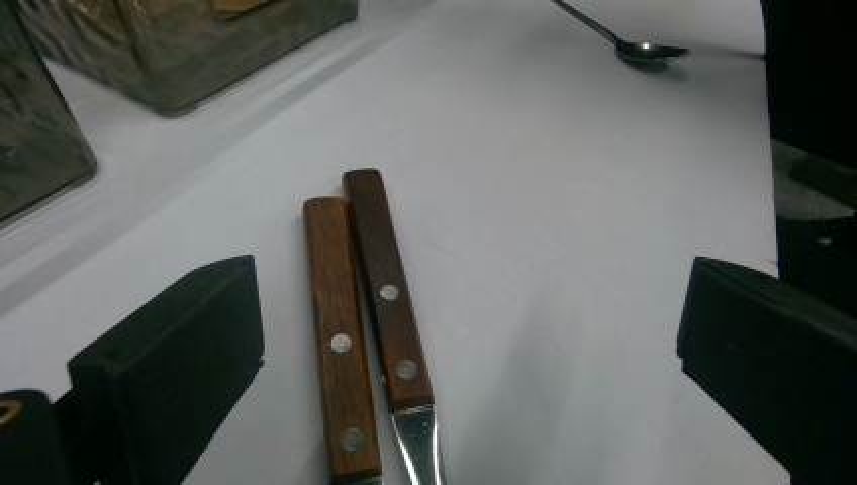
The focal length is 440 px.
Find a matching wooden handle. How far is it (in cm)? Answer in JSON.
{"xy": [340, 346], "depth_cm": 12.7}
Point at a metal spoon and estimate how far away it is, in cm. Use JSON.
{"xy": [641, 53], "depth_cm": 29.0}
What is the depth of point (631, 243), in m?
0.185
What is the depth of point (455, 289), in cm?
15.8
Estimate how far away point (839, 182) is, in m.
1.273
